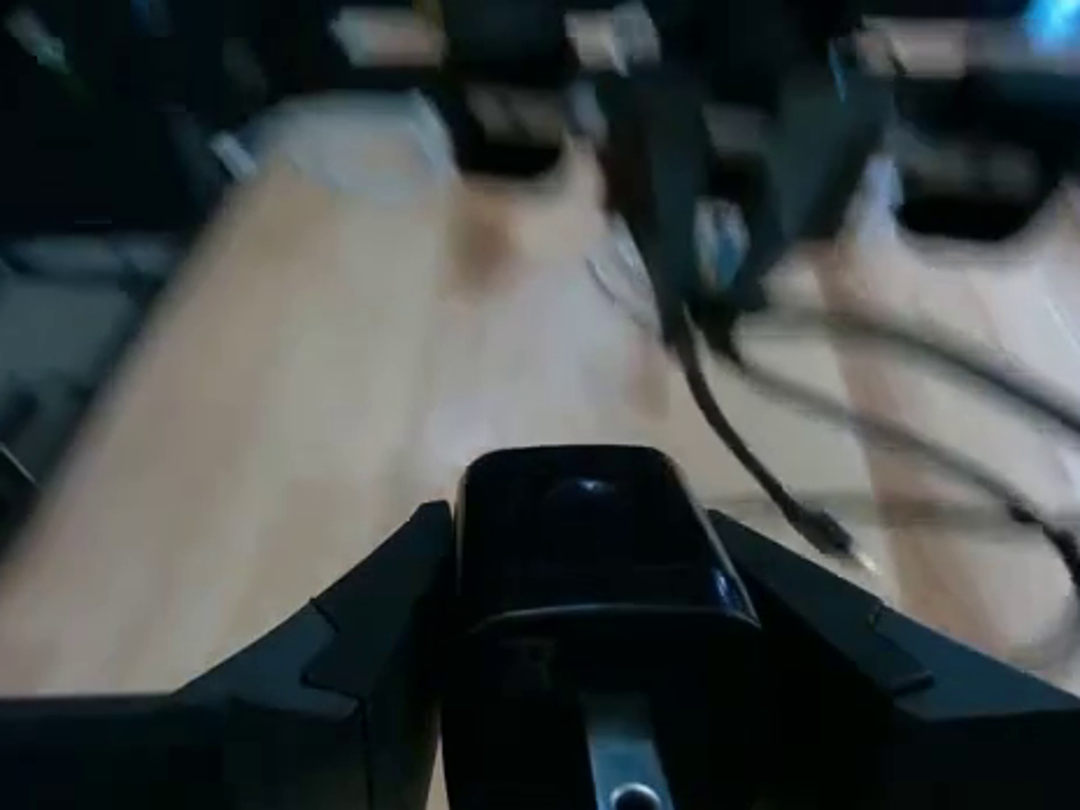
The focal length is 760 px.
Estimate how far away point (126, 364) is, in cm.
42.8
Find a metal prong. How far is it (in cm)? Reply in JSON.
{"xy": [631, 794], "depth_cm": 6.3}
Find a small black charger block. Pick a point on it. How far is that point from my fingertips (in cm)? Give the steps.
Where the fingertips would meet: at (589, 544), depth ≈ 10.9 cm
Small black charger block: at (606, 652), depth ≈ 7.1 cm
Ahead = object depth − fingertip depth = 7.1 − 10.9 = -3.8 cm
Right of the fingertips ≈ -0.2 cm
Down from the fingertips ≈ 0.4 cm
Straight-line distance = √(ahead² + right² + down²) = √((-3.8)² + (-0.2)² + 0.4²) = 3.8 cm
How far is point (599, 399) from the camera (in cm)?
39.8
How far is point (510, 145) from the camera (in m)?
0.253
